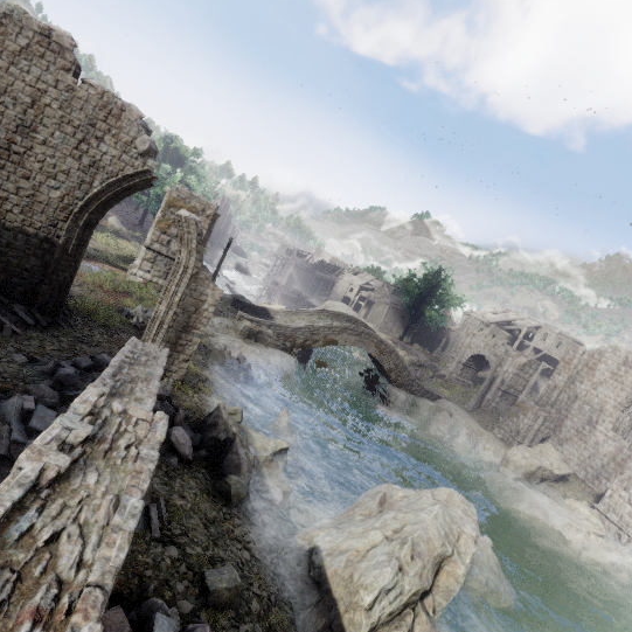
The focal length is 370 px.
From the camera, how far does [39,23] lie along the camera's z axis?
32.1ft

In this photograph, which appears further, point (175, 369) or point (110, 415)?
point (175, 369)

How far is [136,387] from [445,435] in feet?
85.4

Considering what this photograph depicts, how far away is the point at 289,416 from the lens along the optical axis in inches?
668

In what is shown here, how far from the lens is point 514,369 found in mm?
33455

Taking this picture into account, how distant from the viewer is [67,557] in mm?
2224

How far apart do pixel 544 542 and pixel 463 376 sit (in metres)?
22.2

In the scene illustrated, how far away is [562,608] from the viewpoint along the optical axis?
14.6 metres

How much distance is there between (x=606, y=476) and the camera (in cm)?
2440

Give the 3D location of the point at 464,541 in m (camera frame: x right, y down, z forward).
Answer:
(4.06, 6.15, 10.03)

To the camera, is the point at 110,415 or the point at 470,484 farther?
the point at 470,484

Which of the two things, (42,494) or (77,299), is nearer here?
(42,494)

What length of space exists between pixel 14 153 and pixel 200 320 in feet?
22.2

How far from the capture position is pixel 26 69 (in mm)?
10022

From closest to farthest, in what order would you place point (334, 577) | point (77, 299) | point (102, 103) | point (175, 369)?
1. point (334, 577)
2. point (102, 103)
3. point (175, 369)
4. point (77, 299)

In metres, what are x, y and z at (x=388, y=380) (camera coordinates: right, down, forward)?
(6.45, 5.67, 32.60)

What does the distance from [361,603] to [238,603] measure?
241 cm

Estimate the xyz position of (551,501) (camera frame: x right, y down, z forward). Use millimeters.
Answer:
(13924, 10941, 21378)

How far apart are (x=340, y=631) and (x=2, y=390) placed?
27.7ft

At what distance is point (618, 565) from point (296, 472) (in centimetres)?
1721

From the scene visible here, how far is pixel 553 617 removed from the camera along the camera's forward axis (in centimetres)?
1384

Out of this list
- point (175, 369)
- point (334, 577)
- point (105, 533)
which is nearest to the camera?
point (105, 533)

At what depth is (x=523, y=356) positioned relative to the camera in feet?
111
